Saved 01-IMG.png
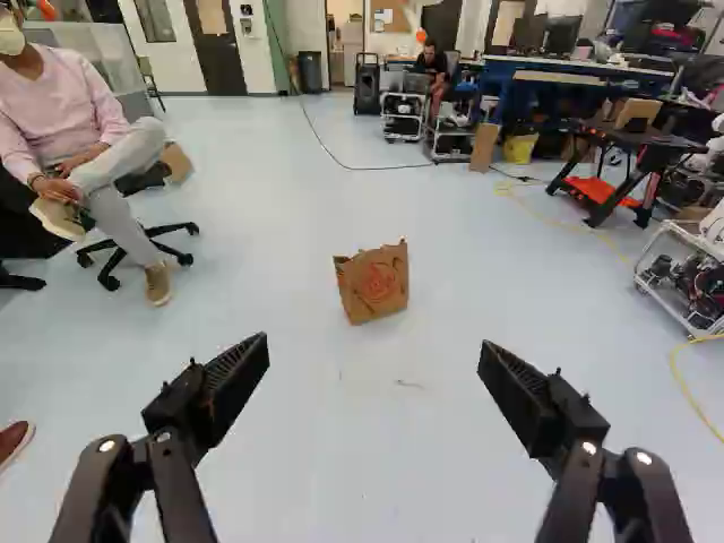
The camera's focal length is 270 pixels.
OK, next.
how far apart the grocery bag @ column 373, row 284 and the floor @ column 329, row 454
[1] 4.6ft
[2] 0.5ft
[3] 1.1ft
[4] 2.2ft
4
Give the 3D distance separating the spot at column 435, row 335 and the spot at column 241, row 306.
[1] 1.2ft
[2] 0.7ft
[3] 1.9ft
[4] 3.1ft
4
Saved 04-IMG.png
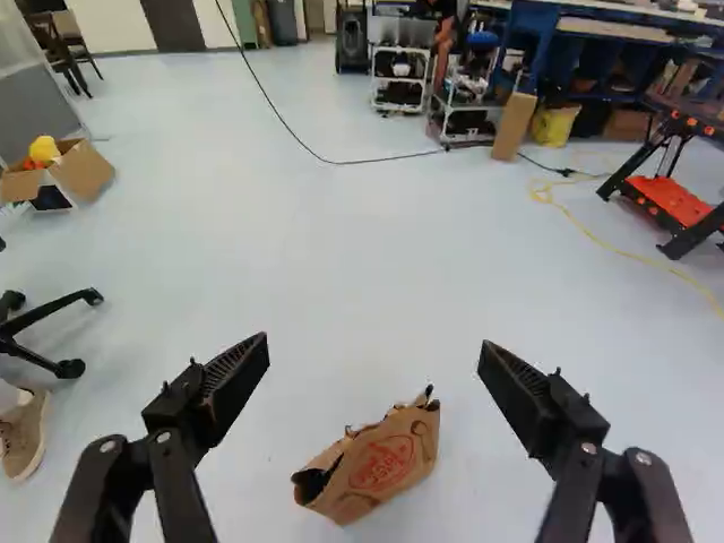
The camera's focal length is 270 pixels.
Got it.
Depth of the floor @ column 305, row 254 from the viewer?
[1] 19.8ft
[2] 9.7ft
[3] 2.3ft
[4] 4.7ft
4
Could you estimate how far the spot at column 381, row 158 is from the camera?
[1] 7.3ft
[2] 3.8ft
1
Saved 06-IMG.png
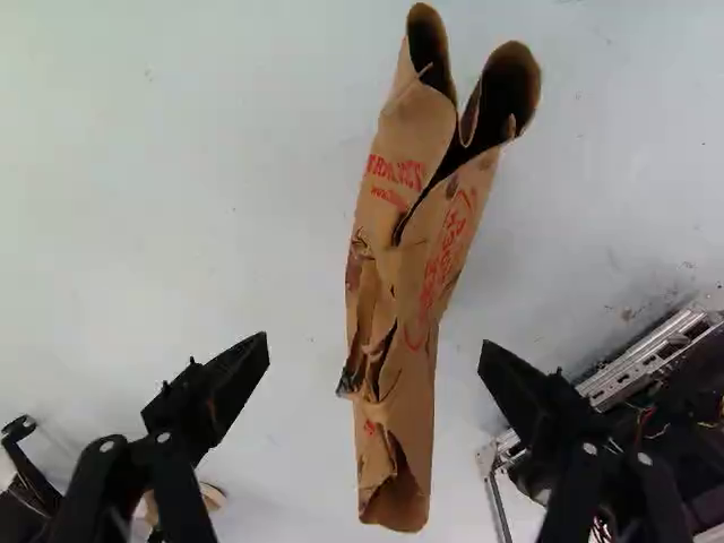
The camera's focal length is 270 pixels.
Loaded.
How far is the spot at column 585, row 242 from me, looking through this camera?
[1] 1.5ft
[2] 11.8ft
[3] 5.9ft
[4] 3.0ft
1
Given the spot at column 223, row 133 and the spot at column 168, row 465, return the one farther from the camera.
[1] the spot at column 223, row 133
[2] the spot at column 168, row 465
1
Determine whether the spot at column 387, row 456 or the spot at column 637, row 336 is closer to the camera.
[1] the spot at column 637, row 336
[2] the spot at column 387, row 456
2
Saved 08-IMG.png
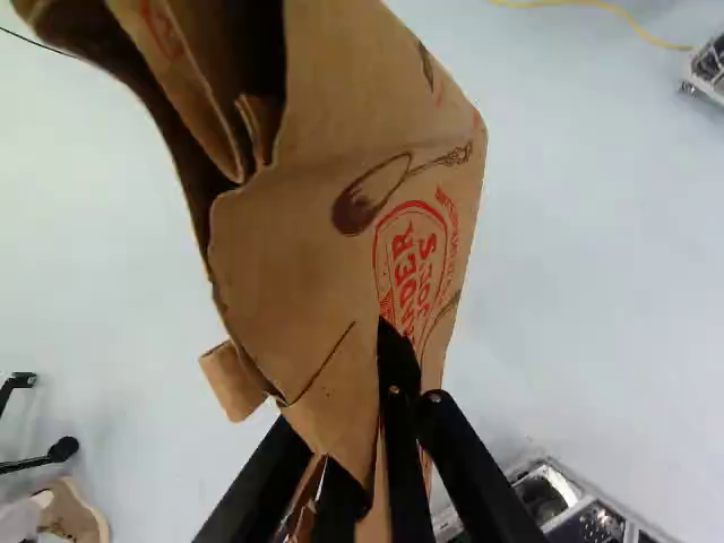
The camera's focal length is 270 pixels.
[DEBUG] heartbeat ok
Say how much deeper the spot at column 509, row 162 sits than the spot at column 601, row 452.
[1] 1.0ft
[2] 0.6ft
1
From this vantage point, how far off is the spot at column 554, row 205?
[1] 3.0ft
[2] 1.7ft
1
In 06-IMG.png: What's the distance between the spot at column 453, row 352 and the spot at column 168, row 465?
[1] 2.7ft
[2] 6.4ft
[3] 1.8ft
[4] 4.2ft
3
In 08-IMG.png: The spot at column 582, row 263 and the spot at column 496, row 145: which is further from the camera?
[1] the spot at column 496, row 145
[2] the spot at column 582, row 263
1
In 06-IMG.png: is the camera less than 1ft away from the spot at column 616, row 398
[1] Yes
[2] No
2
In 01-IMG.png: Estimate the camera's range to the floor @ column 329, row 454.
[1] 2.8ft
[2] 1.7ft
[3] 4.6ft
1
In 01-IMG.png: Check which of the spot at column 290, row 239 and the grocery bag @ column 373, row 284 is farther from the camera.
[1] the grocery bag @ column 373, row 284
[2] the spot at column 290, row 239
2
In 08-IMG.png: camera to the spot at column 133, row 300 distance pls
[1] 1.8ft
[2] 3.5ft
2
